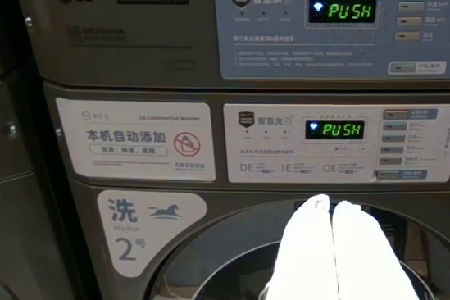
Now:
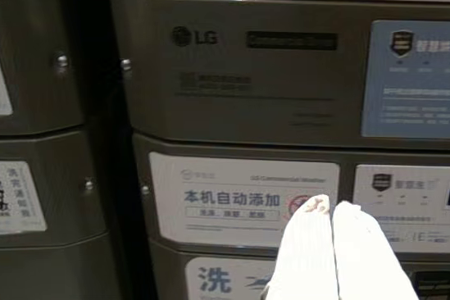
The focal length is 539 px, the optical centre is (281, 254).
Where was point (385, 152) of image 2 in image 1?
[244, 92]
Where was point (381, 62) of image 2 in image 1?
[227, 14]
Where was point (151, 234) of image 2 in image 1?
[68, 171]
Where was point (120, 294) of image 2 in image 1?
[51, 229]
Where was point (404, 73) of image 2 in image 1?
[247, 22]
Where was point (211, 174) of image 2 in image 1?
[106, 115]
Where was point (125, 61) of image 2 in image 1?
[28, 19]
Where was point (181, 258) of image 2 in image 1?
[92, 191]
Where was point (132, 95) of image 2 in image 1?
[35, 48]
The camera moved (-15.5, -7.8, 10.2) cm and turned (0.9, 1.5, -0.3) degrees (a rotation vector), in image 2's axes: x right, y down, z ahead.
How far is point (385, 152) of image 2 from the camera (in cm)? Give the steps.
In image 1: (244, 92)
Lens distortion: small
Corrected for the turn = (244, 92) rotated by (-0.9, -1.5, 0.3) degrees = (231, 101)
Shift in x = 231 - 385 = -154 px
Pixels from centre = 231 - 281 = -50 px
Depth = (focal length * move right - pixels from centre * move ahead) / shift = (539 * (-15.5) - (-50) * 10.2) / (-154) = (-8354.5 - (-510)) / (-154) = -7844.5 / (-154) = 50.9 cm
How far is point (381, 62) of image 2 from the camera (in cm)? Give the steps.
In image 1: (227, 14)
Lens distortion: small
Corrected for the turn = (227, 14) rotated by (-0.9, -1.5, 0.3) degrees = (214, 23)
Shift in x = 214 - 381 = -167 px
Pixels from centre = 214 - 281 = -67 px
Depth = (focal length * move right - pixels from centre * move ahead) / shift = (539 * (-15.5) - (-67) * 10.2) / (-167) = (-8354.5 - (-683.4)) / (-167) = -7671.1 / (-167) = 45.9 cm
